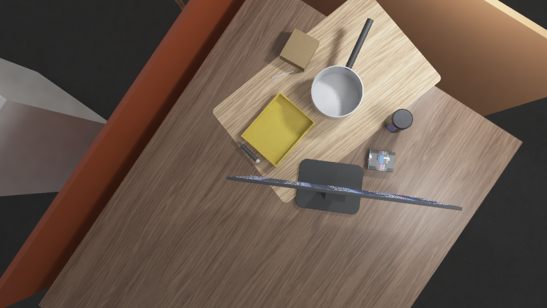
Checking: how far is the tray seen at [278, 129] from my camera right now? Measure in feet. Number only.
4.5

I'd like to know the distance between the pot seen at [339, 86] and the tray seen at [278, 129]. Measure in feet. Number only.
0.9

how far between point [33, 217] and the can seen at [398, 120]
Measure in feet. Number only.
7.3

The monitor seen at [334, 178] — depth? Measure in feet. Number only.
4.4

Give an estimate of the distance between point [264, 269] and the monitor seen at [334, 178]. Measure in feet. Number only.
1.3

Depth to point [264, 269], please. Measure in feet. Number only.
4.5

